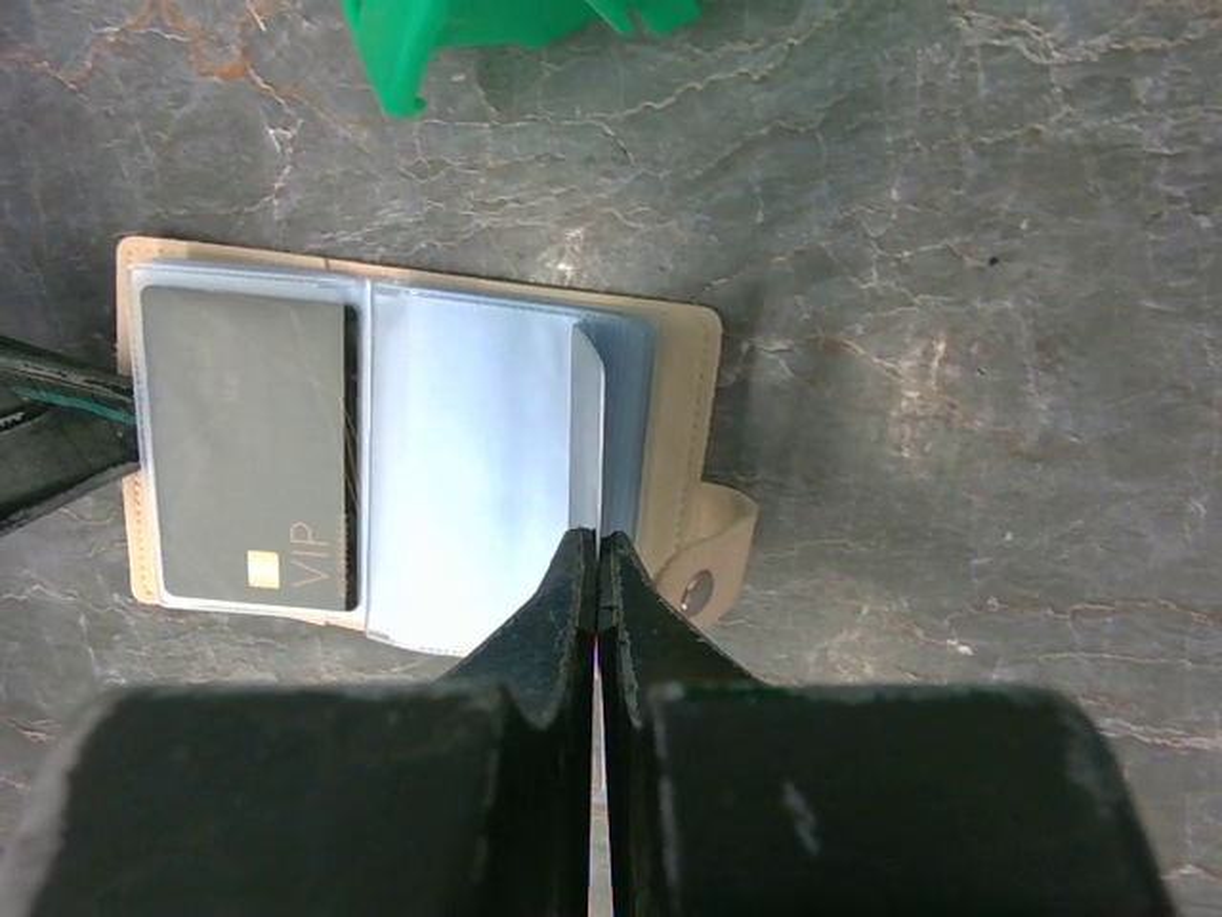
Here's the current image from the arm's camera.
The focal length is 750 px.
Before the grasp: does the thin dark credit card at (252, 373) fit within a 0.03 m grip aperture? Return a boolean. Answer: False
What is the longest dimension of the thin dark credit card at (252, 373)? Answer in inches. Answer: About 3.3 in.
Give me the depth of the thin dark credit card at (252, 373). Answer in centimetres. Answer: About 19.0 cm.
